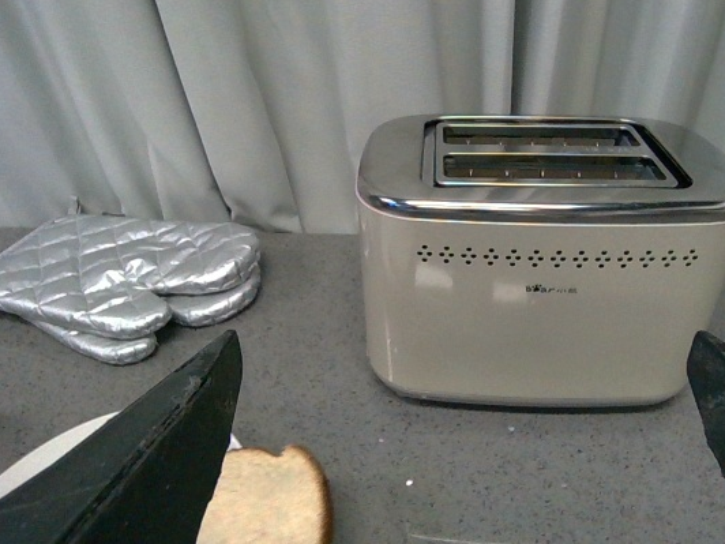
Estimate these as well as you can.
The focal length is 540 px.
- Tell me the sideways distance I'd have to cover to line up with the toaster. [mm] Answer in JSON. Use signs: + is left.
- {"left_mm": -74}
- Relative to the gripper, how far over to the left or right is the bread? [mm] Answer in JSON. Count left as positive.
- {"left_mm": 92}
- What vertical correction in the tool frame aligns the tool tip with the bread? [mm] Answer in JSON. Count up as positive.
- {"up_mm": -235}
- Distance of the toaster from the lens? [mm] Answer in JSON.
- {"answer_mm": 325}
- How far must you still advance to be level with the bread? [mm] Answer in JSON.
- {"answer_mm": 120}
